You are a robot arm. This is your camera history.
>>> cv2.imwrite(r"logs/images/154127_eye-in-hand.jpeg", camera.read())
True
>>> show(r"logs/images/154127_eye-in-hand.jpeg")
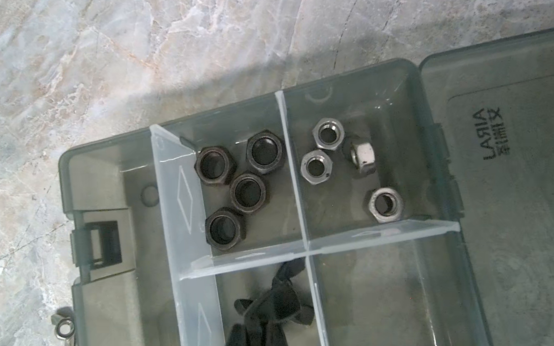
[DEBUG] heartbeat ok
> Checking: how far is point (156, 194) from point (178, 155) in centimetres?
Approximately 4.7 cm.
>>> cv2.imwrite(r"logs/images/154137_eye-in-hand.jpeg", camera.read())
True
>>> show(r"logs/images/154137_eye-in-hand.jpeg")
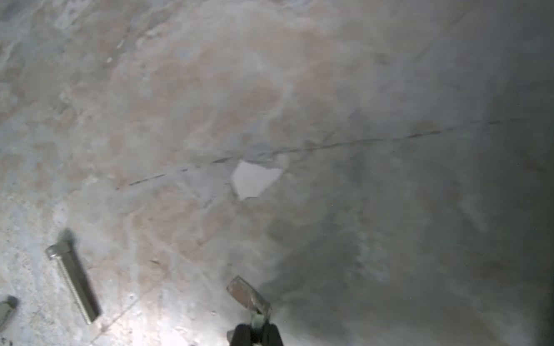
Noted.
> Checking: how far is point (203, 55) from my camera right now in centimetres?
Approximately 11.6 cm.
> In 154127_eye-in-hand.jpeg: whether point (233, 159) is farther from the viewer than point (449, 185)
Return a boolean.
True
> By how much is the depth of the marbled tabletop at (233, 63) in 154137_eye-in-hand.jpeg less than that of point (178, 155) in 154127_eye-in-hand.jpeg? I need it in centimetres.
4.4 cm.
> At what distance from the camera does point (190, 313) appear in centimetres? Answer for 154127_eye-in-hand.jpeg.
Approximately 13.4 cm.
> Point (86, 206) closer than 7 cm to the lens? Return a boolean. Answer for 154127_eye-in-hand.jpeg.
False
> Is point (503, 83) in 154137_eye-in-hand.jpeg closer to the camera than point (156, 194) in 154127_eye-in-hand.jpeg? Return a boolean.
True
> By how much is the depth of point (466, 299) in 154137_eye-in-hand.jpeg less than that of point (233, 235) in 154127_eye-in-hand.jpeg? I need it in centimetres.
6.0 cm.
